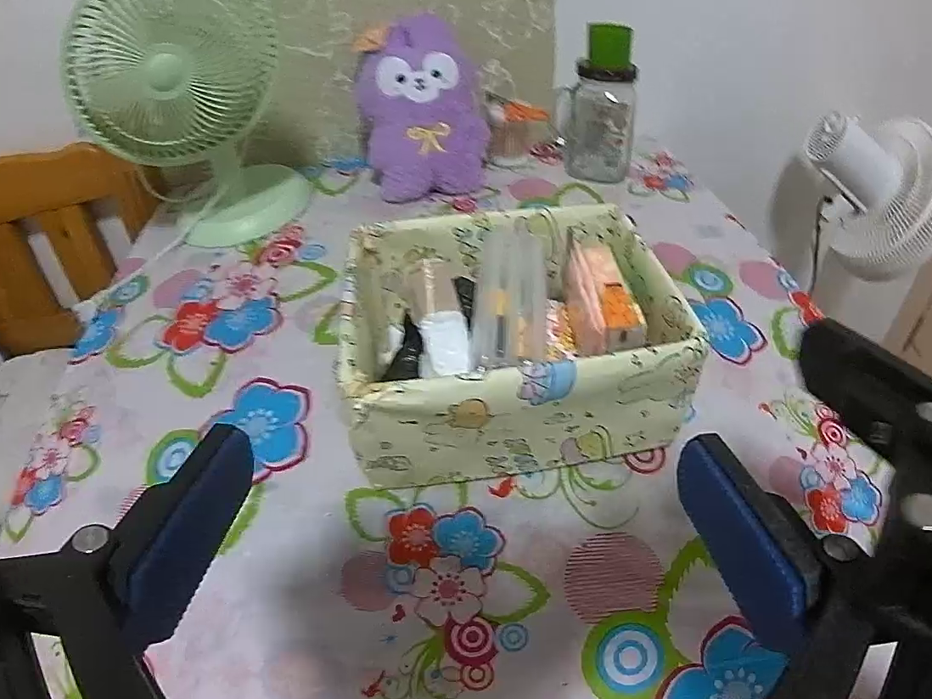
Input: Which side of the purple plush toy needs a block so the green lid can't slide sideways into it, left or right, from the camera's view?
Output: right
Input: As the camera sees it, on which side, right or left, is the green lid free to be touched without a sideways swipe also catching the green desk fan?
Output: right
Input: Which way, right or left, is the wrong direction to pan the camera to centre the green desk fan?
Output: right
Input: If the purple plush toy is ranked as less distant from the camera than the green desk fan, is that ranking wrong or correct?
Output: wrong
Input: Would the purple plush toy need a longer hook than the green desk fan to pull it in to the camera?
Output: yes
